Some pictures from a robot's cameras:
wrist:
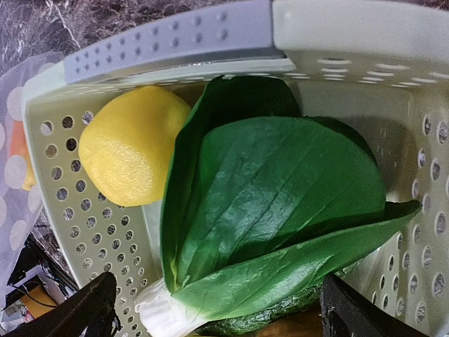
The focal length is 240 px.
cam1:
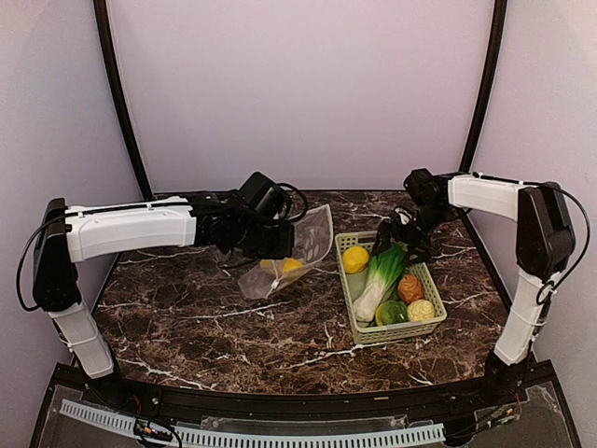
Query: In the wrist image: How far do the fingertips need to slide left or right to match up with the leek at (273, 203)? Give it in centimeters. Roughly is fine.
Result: Right: 2 cm
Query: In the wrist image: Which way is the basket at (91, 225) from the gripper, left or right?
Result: Left
